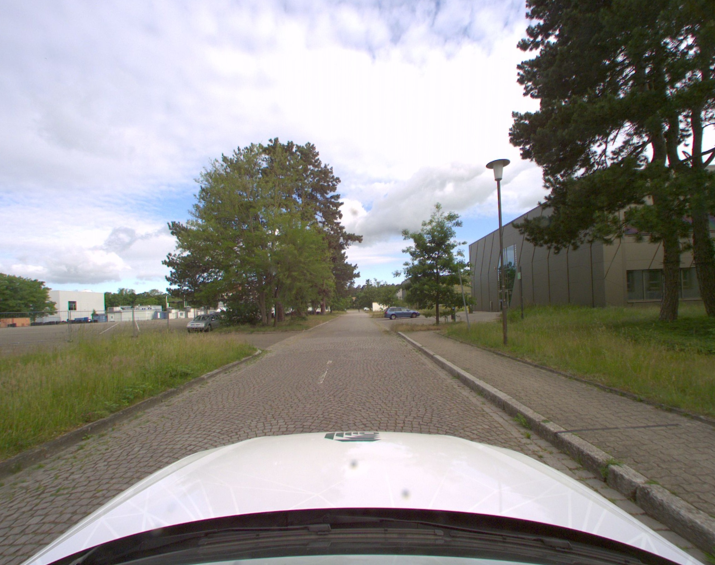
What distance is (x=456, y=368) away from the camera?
7669mm

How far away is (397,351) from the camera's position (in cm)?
1174

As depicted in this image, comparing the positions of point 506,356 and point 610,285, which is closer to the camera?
point 506,356

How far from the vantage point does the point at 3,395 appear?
478cm

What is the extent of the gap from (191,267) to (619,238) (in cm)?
3150

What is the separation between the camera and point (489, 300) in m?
44.2

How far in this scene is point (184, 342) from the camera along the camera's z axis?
9.44m

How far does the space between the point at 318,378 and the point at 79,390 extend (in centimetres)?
433

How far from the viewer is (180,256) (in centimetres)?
2592

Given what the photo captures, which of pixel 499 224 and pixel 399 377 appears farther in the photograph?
pixel 499 224

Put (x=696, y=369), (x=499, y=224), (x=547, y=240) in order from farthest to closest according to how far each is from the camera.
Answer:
(x=547, y=240) > (x=499, y=224) > (x=696, y=369)

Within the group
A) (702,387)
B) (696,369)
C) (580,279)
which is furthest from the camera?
(580,279)

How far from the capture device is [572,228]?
38.9ft

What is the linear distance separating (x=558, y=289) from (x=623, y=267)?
5.80m

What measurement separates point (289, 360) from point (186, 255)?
23.4 meters

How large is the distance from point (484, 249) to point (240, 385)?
4356 cm

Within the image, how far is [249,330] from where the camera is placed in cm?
2405

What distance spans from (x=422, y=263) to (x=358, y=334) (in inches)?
232

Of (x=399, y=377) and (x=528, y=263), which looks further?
(x=528, y=263)

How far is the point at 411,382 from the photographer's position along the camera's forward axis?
6765 mm

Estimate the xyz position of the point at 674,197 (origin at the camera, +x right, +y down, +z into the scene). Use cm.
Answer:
(772, -204, 854)

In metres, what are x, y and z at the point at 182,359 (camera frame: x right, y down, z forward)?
(-4.70, 2.04, 8.63)

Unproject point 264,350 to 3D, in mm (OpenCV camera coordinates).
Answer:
(-3977, 2858, 13876)
